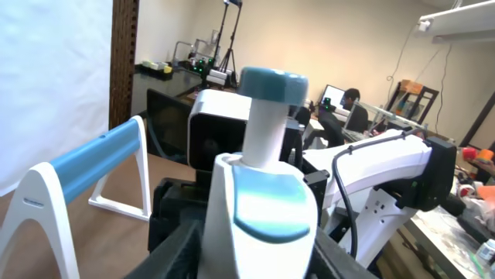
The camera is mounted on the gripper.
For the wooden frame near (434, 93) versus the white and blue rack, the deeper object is the wooden frame.
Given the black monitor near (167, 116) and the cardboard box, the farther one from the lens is the cardboard box.
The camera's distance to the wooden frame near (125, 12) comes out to 36.9 inches.
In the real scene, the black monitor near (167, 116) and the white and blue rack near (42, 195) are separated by 32.4 inches, point to point.
